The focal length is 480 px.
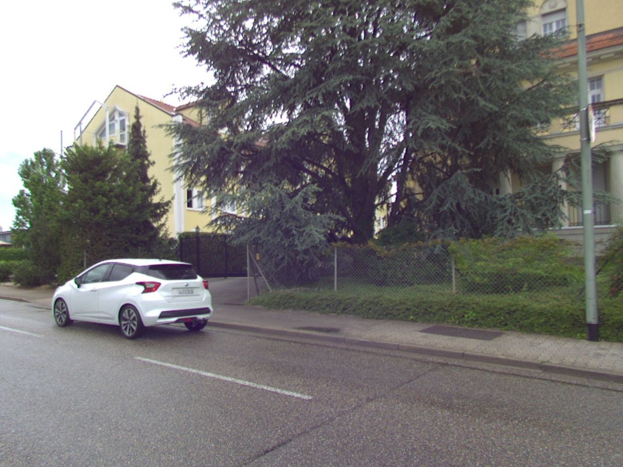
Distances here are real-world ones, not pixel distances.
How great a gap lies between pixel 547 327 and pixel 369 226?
8.27m

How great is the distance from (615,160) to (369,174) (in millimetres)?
10264

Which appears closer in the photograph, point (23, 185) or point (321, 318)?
point (321, 318)

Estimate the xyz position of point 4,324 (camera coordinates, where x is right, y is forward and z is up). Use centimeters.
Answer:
(-684, 998, -198)

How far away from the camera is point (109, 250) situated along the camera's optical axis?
18327 mm

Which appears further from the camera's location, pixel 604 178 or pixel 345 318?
pixel 604 178

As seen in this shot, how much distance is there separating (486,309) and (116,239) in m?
14.7

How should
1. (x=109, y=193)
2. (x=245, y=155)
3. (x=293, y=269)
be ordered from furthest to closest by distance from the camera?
(x=109, y=193), (x=293, y=269), (x=245, y=155)

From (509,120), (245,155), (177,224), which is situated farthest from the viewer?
(177,224)

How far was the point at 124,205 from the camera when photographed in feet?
62.0

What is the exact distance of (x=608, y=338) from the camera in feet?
27.1

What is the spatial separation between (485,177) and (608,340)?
7.90 meters

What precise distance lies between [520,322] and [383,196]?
9.70m

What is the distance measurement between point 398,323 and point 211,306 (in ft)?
13.1

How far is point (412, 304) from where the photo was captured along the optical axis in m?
10.2

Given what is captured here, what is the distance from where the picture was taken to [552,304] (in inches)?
349

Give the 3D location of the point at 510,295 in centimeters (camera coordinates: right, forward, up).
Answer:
(391, 1019, -121)

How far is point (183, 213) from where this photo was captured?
33018 mm

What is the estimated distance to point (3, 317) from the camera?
11587 millimetres

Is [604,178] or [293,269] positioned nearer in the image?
[293,269]

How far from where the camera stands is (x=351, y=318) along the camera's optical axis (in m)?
10.9

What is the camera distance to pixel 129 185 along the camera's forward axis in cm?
1994

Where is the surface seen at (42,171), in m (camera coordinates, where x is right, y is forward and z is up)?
(-26.29, 44.45, 5.97)
